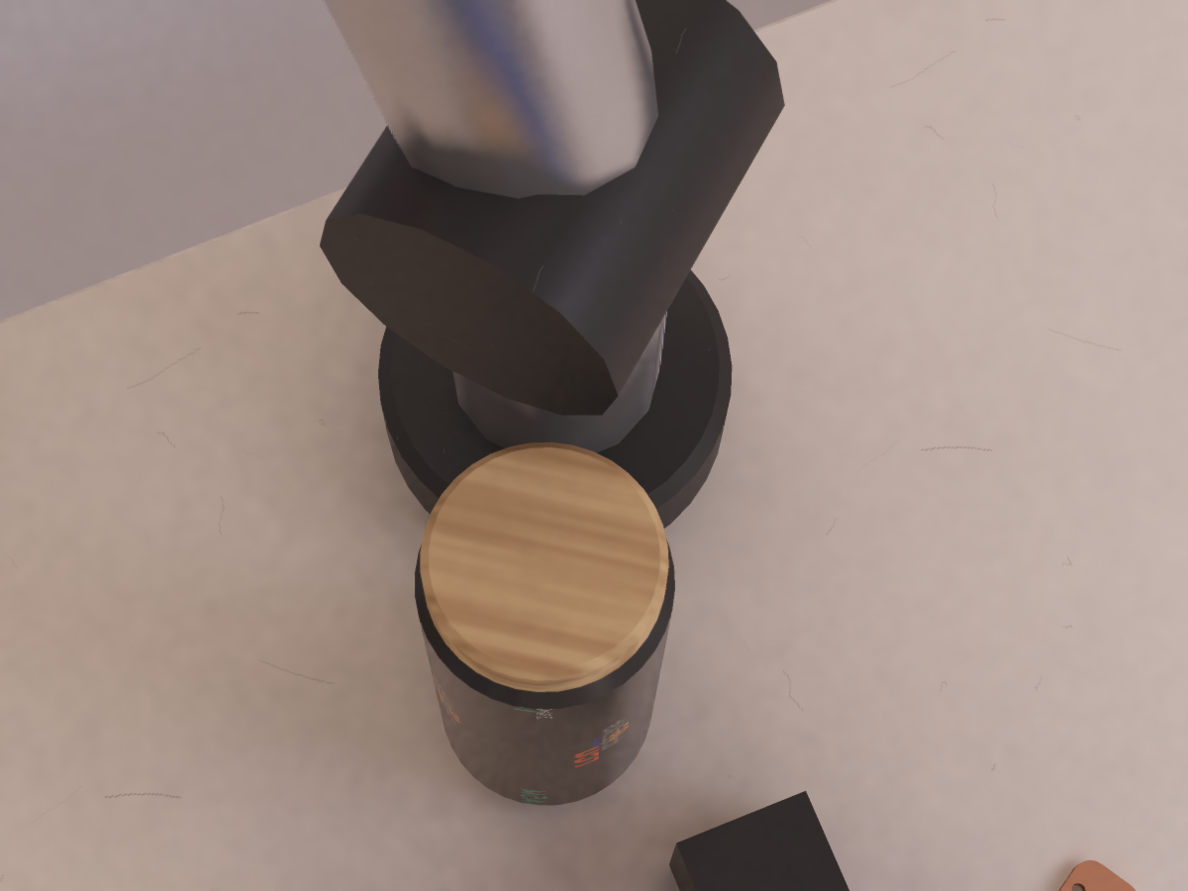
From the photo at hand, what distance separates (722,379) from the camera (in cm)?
61.2

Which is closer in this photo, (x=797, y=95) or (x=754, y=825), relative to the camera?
(x=754, y=825)

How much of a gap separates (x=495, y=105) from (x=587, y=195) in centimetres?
4.1

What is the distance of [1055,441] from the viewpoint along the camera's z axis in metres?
0.64

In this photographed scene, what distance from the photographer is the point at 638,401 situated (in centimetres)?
58.8

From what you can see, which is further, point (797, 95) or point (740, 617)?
point (797, 95)

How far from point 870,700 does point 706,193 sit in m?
0.20

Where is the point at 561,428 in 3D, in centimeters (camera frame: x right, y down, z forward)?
(-0.9, -0.5, 57.6)

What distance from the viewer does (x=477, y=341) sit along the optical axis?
0.49 meters

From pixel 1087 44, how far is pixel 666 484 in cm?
22.0

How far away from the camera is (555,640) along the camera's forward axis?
1.532ft

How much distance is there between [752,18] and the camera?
992 mm

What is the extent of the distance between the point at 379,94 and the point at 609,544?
0.11 m

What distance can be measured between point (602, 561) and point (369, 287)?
0.09 m

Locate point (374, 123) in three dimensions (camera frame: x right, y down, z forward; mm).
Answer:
(-97, -142, 930)

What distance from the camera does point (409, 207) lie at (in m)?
0.46

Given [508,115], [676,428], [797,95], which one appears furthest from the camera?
[797,95]

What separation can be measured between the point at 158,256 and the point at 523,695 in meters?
0.53

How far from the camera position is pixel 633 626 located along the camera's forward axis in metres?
0.47

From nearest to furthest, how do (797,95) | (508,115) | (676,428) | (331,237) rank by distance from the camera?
1. (508,115)
2. (331,237)
3. (676,428)
4. (797,95)

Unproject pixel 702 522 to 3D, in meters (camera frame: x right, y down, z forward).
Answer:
(0.033, 0.023, 0.633)

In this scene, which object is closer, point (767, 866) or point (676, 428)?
point (767, 866)

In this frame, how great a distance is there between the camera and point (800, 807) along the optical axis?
1.858ft
